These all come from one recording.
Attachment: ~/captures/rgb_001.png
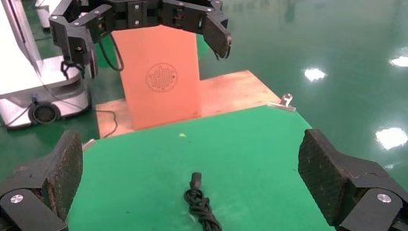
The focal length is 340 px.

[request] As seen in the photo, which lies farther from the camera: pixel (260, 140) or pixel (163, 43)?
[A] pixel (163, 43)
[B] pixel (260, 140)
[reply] [A] pixel (163, 43)
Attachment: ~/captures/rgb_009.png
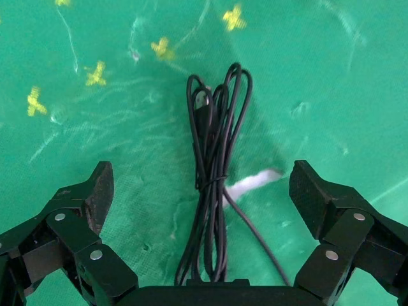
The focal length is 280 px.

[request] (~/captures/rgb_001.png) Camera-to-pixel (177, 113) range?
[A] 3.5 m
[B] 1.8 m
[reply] [B] 1.8 m
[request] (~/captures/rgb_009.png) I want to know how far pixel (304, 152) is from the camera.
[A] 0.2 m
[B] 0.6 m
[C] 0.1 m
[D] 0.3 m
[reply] [A] 0.2 m
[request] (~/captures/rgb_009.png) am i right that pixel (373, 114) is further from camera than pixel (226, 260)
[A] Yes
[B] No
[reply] [A] Yes
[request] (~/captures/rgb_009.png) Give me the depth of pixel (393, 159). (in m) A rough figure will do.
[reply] 0.2 m
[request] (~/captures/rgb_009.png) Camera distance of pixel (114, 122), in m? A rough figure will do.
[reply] 0.2 m
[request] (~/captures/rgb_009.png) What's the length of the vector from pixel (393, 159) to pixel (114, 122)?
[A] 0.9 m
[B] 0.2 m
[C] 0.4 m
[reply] [B] 0.2 m
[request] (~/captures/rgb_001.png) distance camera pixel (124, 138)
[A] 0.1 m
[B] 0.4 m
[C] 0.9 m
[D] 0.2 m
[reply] [C] 0.9 m
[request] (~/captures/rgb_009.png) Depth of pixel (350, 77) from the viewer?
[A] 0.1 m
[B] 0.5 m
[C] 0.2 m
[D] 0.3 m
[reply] [C] 0.2 m
